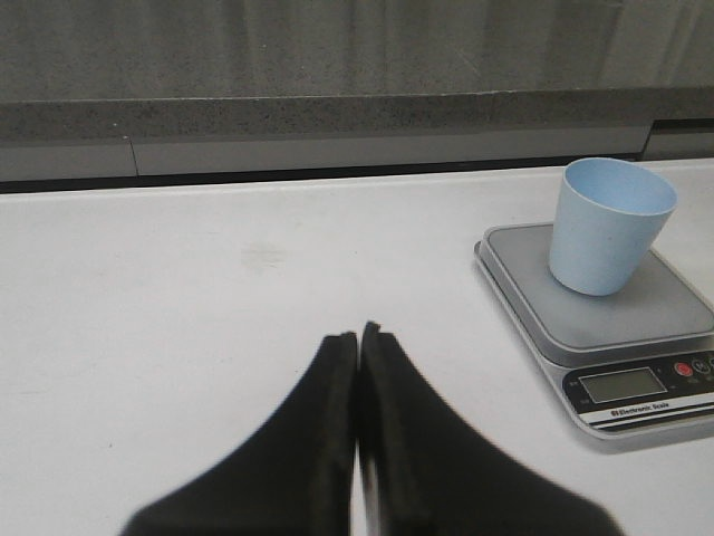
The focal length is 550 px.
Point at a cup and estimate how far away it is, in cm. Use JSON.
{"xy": [594, 257], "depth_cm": 38.9}
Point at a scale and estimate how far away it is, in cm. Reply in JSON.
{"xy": [626, 357], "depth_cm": 38.4}
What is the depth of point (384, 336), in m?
0.12
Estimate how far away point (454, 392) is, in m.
0.38
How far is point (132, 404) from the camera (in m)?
0.36
